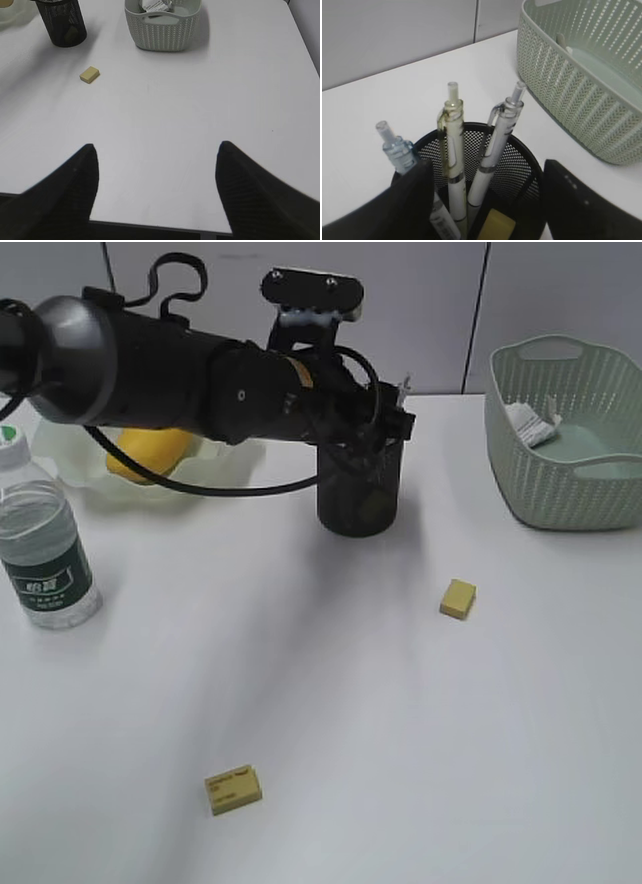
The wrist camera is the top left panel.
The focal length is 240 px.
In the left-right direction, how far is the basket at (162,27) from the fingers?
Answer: right 1.5 cm
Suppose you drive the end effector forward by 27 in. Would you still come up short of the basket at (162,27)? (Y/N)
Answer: N
